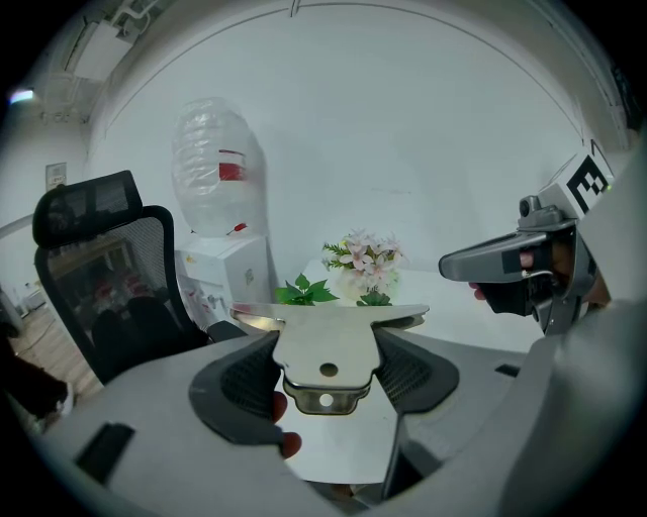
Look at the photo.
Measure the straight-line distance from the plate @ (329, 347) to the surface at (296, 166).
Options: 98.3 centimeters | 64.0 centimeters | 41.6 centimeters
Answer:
64.0 centimeters
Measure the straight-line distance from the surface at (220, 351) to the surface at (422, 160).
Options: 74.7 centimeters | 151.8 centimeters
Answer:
74.7 centimeters
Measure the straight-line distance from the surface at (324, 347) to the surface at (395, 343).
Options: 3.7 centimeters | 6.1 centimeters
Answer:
3.7 centimeters
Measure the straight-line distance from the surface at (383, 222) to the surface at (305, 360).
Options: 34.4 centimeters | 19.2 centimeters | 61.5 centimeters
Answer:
61.5 centimeters
